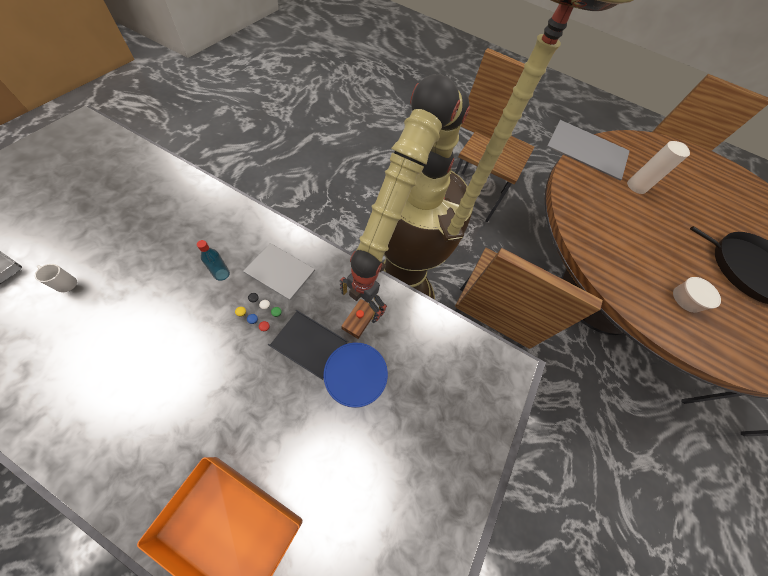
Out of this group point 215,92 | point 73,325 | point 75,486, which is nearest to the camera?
point 75,486

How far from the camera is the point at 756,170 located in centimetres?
355.9

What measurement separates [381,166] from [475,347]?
2.18 metres

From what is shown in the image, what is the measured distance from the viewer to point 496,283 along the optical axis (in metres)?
1.43

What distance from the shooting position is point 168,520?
859mm

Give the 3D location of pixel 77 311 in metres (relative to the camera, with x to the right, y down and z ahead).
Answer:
(-1.048, 0.080, 1.086)

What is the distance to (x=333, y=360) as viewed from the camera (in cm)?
102.5

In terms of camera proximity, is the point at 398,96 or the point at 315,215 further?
the point at 398,96

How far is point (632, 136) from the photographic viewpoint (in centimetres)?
215.5

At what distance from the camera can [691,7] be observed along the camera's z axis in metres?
4.16

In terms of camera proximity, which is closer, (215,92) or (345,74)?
(215,92)

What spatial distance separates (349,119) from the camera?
3132mm

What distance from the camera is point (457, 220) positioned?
1159 mm

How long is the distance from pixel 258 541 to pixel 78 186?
1.51m

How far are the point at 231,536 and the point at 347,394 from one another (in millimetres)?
472

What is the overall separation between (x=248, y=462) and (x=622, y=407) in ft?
7.62

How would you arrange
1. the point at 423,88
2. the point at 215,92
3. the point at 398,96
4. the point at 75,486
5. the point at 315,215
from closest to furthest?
the point at 423,88, the point at 75,486, the point at 315,215, the point at 215,92, the point at 398,96

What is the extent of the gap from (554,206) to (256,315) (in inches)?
63.90

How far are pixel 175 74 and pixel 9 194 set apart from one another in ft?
8.57

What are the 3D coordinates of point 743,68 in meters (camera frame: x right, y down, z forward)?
(4.892, -2.987, 4.326)

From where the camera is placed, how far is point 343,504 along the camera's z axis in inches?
36.43

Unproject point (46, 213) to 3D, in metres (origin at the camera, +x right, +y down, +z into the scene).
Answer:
(-1.320, -0.291, 1.243)
